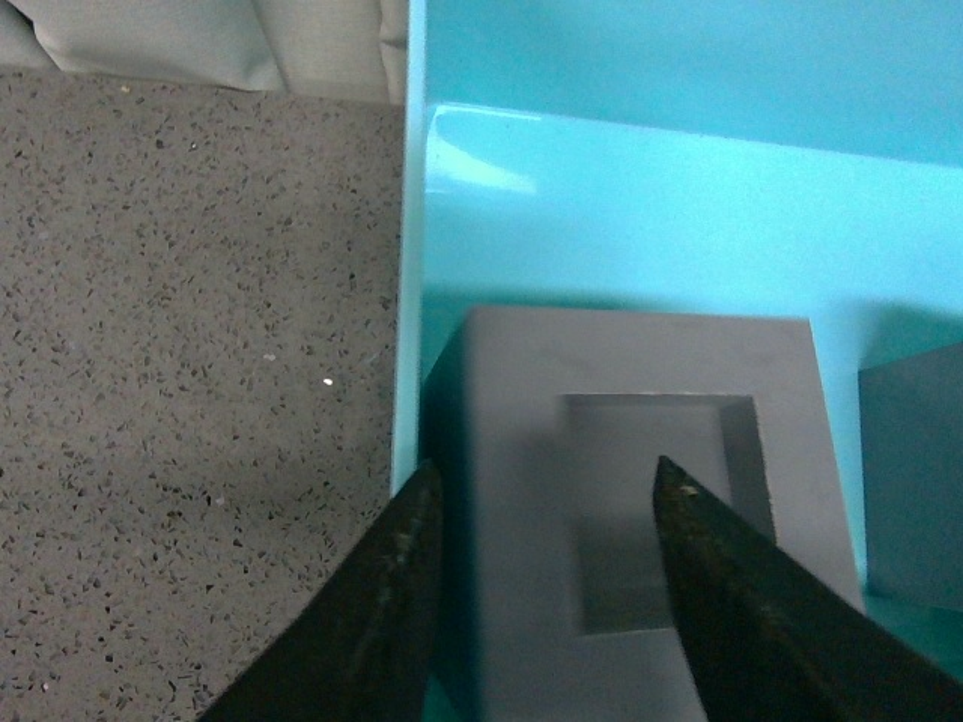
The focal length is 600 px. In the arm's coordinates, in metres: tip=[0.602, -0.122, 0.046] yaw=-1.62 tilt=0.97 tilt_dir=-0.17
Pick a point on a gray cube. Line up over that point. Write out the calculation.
Gray cube: pixel (911, 397)
Spot straight below the gripper: (512, 504)
Offset right in the picture ≈ 0.163 m
Offset up in the picture ≈ 0.057 m
Picture right, in the arm's axes = (cos(yaw), sin(yaw)) = (cos(-1.62), sin(-1.62)) = (-0.049, -0.999)
Picture up, in the arm's axes = (-sin(yaw), cos(yaw)) = (0.999, -0.049)
Move = offset right × picture right + offset up × picture up = 0.163 × (-0.049, -0.999) + 0.057 × (0.999, -0.049) = (0.049, -0.166) m
Target = tip + move = (0.602, -0.122) + (0.049, -0.166) = (0.651, -0.288) m
Distance to move = √(0.049² + (-0.166)²) = 0.173 m
Already lined up (within 0.02 m)? 0.173 ≥ 0.02, so no
